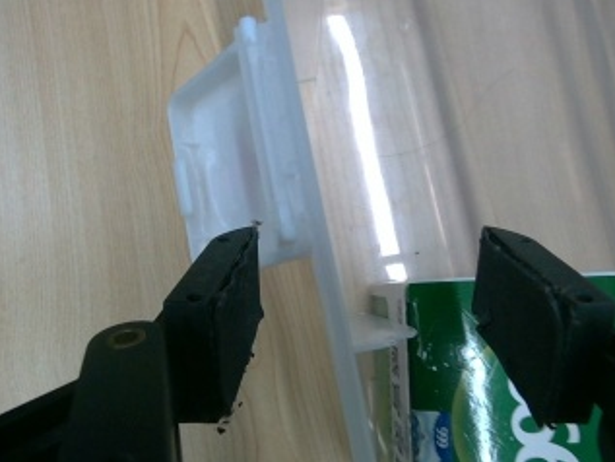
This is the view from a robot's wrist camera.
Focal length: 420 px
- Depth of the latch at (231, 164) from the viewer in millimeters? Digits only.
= 144
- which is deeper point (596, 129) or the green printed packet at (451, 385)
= point (596, 129)
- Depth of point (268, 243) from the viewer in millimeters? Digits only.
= 101
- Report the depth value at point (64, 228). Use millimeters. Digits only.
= 203
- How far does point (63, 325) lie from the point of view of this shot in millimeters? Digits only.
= 197
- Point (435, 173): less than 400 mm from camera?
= Yes.
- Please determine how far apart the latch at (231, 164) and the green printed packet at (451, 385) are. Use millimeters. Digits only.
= 98
